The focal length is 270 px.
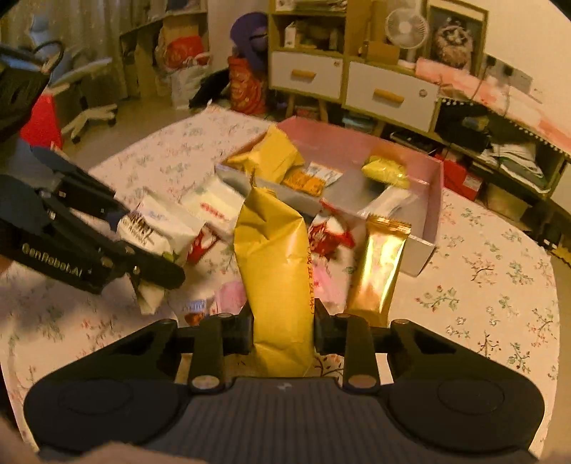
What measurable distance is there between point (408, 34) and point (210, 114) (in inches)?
33.63

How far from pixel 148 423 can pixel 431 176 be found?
424mm

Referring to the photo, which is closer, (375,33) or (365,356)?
(365,356)

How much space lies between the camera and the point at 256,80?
123.6 cm

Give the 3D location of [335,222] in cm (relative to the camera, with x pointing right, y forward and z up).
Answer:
(4.6, 22.9, 1.8)

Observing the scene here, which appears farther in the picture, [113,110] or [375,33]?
[113,110]

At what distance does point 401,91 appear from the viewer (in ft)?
2.647

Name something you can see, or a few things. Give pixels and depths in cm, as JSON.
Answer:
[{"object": "gold snack packet", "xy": [275, 257], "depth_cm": 11.6}, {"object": "gold bar packet", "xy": [378, 268], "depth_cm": 21.4}]

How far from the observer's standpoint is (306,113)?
3.851 ft

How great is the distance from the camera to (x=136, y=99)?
6.211 feet

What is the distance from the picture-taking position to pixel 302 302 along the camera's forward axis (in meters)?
0.112

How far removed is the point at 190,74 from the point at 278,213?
1716mm

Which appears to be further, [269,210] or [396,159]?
[396,159]

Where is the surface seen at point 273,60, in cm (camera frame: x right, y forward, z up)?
(-4.4, 103.1, 85.4)

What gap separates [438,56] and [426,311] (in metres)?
1.167

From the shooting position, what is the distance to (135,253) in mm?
133

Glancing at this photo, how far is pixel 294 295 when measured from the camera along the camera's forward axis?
112mm

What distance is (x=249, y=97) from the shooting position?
1.311 metres
